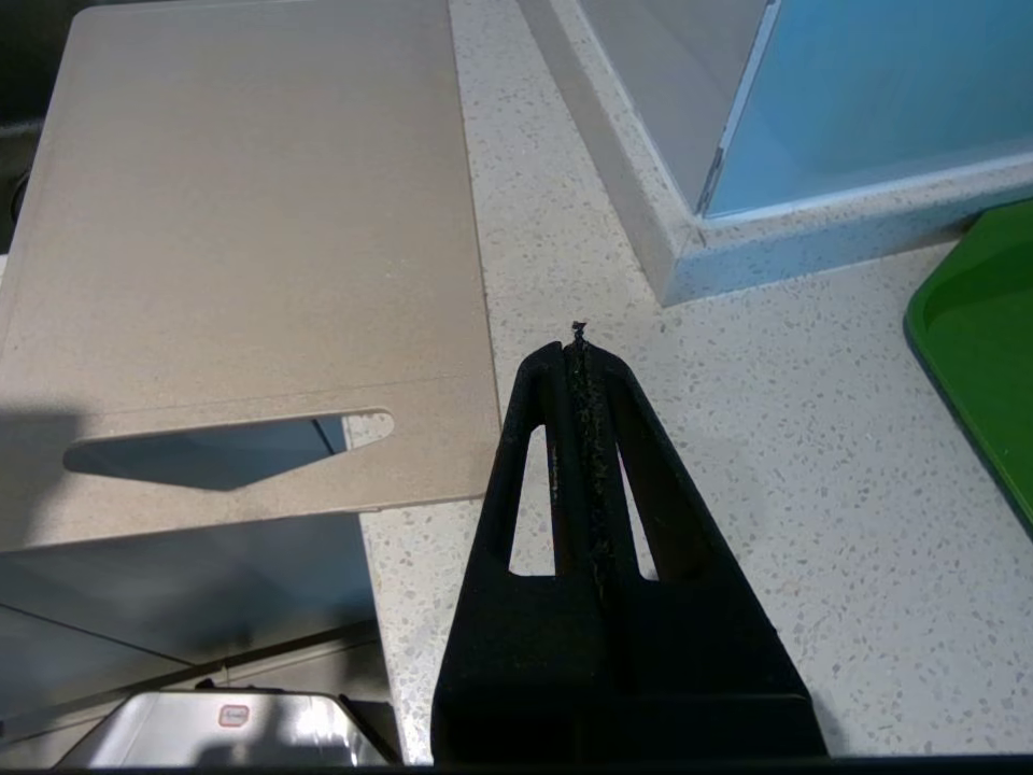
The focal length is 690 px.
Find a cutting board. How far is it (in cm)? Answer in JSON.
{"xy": [242, 286], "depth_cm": 35.1}
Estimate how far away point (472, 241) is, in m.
0.363
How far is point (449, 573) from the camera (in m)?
0.293
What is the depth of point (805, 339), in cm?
33.8
